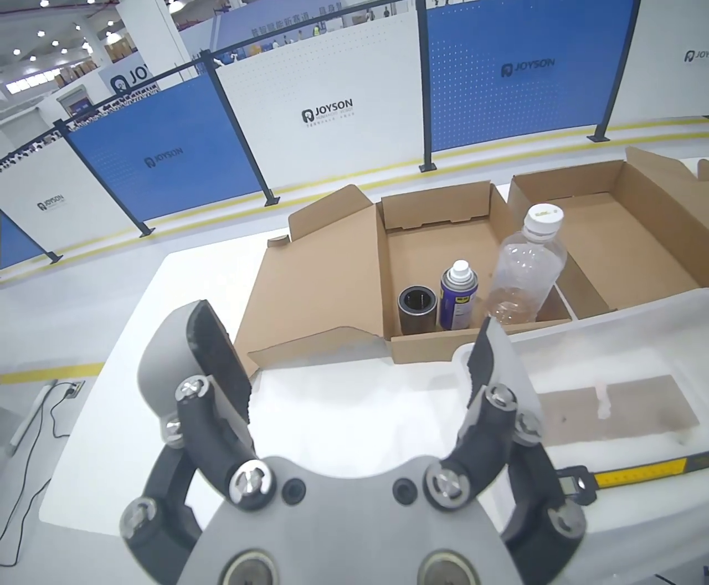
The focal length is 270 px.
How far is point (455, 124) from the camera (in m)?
2.11
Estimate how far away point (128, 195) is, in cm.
252.5
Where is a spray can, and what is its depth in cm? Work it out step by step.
Pixel: (458, 281)
Edges: (441, 294), (474, 295)
Size in the image = √((474 − 441)² + (295 − 294)²) = 33 px
True size ≈ 3.9 cm
Distance from the camera = focal length × true size / size in the image = 270 × 3.9 / 33 = 31.9 cm
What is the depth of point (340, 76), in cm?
185.3
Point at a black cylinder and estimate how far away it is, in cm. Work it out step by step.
Pixel: (417, 303)
Edges: (398, 311), (436, 307)
Size in the image = √((436 − 398)² + (311 − 307)²) = 38 px
True size ≈ 4.7 cm
Distance from the camera = focal length × true size / size in the image = 270 × 4.7 / 38 = 33.4 cm
